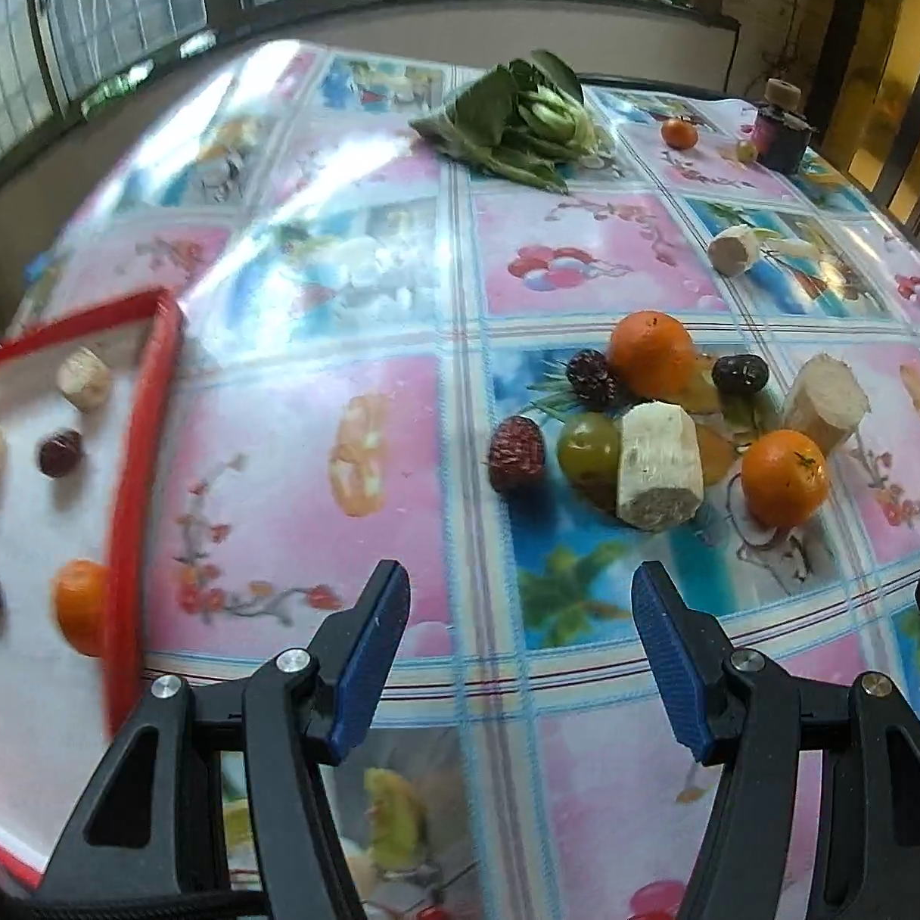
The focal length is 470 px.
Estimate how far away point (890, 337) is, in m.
0.223
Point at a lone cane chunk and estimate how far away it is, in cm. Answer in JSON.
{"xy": [732, 251], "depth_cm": 22.4}
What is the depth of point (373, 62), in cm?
35.8
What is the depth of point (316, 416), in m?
0.180
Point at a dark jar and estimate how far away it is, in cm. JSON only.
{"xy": [780, 130], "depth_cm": 30.8}
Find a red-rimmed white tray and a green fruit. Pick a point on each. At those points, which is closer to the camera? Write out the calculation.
Red-rimmed white tray: pixel (123, 459), depth ≈ 13.2 cm
Green fruit: pixel (588, 446), depth ≈ 15.6 cm
Depths: 13.2 < 15.6
Answer: red-rimmed white tray
